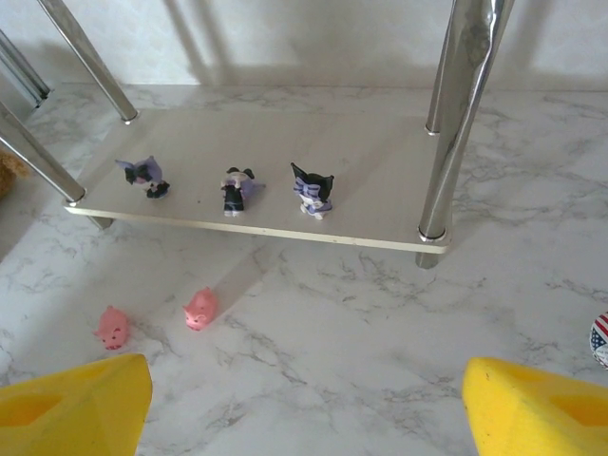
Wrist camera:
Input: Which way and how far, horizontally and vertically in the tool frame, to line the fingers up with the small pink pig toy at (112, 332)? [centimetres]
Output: The alignment correction needed for the small pink pig toy at (112, 332) in the gripper's frame is 22.6cm to the left and 21.5cm down.
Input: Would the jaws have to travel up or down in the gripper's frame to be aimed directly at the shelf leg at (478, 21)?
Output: In the gripper frame, the vertical direction toward the shelf leg at (478, 21) is up.
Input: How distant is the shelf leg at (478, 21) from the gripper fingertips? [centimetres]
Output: 21.8cm, roughly.
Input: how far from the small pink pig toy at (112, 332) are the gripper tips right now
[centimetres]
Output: The fingertips are 41.3cm from the small pink pig toy at (112, 332).
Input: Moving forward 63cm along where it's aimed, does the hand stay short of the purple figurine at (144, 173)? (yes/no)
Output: no
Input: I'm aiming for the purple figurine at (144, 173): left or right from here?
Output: The purple figurine at (144, 173)? left.
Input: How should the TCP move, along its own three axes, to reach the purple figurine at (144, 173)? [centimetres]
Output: Measured from the fingertips in the tool frame, the purple figurine at (144, 173) lies 19.1cm to the left, 4.8cm down and 35.3cm forward.
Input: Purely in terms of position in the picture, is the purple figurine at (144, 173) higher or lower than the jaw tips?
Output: In the picture, the purple figurine at (144, 173) appears higher than the jaw tips.
